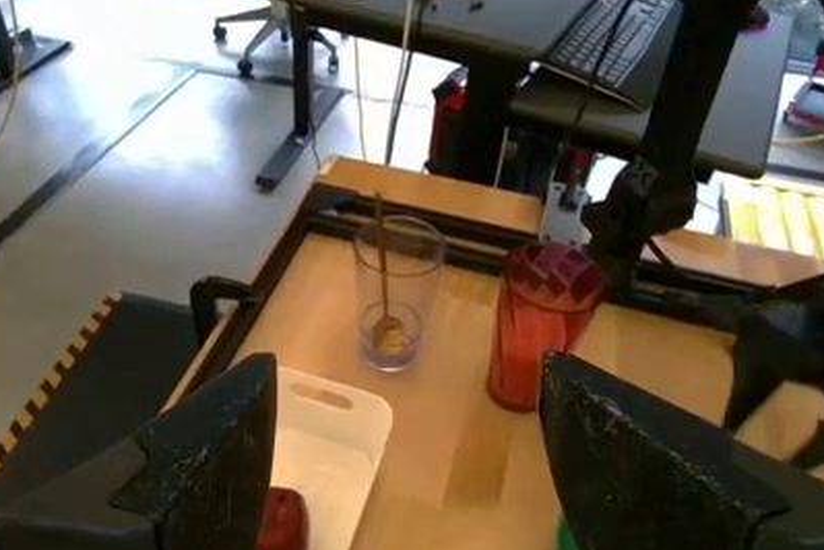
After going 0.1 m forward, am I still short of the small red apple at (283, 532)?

Yes

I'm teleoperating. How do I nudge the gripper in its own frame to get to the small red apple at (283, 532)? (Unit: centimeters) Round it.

Left by 5 cm, down by 29 cm, forward by 29 cm

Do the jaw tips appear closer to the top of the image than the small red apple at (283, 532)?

Yes

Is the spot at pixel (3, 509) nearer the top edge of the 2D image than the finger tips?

No

